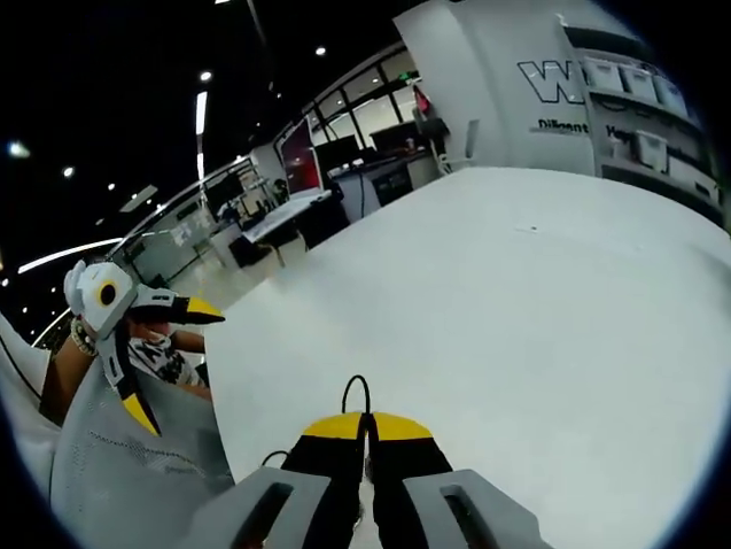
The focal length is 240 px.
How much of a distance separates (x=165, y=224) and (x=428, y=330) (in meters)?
5.955

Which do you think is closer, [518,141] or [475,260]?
[475,260]

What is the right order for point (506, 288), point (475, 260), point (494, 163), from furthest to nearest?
point (494, 163) > point (475, 260) > point (506, 288)

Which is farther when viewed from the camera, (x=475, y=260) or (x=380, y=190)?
(x=380, y=190)

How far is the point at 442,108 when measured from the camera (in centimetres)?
184.0

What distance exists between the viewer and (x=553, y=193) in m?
0.489

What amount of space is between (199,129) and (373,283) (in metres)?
3.689

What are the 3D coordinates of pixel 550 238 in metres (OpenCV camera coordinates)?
(0.323, -0.070, 0.333)

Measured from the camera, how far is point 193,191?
421.1 centimetres

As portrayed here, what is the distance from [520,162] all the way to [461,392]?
2.093m

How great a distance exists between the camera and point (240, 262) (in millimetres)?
3451

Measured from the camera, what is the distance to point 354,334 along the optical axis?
0.306m

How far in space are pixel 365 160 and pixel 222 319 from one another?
257.9 centimetres

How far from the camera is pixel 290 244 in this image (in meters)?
3.496

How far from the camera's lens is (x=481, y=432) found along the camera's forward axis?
14.8 cm

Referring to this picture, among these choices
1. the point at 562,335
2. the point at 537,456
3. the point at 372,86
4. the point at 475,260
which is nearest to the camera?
the point at 537,456

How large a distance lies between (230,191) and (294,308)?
3380mm

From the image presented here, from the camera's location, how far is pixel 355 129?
361.0cm

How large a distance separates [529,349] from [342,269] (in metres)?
0.364

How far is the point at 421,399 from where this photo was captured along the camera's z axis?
19.7 centimetres

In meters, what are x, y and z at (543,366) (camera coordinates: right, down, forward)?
(0.168, 0.084, 0.171)

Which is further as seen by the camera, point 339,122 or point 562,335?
point 339,122

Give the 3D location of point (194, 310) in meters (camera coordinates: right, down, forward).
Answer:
(-0.192, 0.037, 0.221)
